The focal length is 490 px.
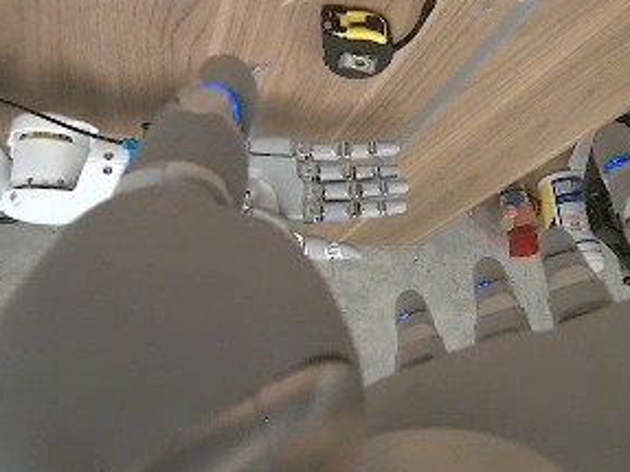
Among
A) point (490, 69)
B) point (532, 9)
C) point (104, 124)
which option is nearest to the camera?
point (532, 9)

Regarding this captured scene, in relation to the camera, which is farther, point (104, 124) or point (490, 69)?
point (104, 124)

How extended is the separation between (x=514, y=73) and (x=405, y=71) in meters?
0.12

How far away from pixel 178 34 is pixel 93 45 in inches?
3.24

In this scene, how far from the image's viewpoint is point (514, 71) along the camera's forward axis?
0.51m

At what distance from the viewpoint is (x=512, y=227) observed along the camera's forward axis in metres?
1.10

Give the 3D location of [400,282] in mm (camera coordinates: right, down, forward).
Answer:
(192, 91, 1050)

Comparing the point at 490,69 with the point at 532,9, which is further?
the point at 490,69

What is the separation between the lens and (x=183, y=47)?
48.0cm

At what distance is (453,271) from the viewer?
1108 millimetres

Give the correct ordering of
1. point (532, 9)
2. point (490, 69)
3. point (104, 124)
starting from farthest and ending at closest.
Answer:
point (104, 124), point (490, 69), point (532, 9)

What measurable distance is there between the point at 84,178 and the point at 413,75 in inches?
13.57

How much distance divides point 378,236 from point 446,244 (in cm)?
21.4

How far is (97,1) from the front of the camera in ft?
1.40

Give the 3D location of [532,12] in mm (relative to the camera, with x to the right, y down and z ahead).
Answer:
(206, -195, 429)

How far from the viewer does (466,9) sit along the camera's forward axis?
42.8cm

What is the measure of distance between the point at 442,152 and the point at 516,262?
2.101ft

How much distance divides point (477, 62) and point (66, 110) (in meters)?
0.46

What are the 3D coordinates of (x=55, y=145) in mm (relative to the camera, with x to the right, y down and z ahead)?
(-240, -79, 493)

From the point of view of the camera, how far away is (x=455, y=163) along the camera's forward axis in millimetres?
709

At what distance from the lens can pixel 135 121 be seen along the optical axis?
598mm

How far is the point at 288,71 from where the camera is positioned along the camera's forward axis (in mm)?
513
